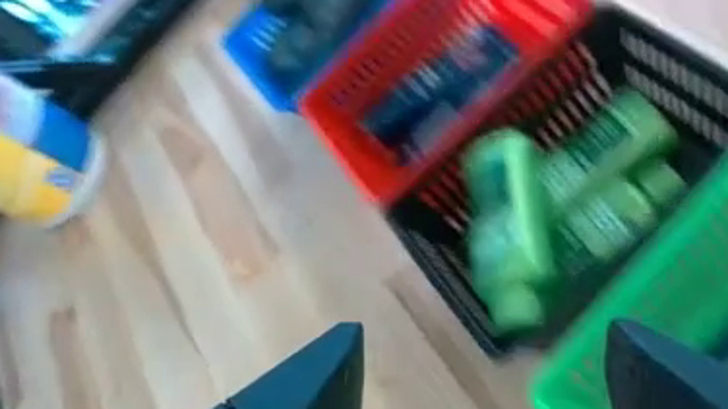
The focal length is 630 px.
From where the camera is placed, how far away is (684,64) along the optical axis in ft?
0.893

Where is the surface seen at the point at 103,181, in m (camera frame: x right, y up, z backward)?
(-0.233, 0.020, -0.605)

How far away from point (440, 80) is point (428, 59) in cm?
2.5

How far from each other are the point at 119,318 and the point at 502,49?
13.64 inches

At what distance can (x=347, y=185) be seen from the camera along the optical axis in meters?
0.426

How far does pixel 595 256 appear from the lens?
276 mm

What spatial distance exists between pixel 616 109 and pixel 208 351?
29.9cm

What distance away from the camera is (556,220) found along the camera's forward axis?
0.295 metres

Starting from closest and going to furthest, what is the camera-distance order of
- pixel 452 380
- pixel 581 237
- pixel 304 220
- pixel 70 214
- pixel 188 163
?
pixel 581 237
pixel 452 380
pixel 304 220
pixel 188 163
pixel 70 214

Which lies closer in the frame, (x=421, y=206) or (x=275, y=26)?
(x=421, y=206)

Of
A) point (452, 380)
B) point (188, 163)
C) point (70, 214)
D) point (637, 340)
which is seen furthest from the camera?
point (70, 214)

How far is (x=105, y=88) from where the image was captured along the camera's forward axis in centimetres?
66.1

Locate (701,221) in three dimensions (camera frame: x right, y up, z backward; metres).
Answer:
(0.132, -0.006, -0.232)

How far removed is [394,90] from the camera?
40.2cm

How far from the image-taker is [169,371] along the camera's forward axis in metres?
0.443

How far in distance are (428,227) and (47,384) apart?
1.172 feet

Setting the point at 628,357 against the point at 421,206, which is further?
the point at 421,206

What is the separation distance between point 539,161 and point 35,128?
43.6 centimetres

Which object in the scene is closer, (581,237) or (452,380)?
(581,237)

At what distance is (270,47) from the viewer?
45.1cm

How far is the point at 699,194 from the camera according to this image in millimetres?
236

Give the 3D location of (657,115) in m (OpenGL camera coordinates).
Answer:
(0.141, 0.043, -0.293)

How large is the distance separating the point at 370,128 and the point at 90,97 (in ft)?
1.244
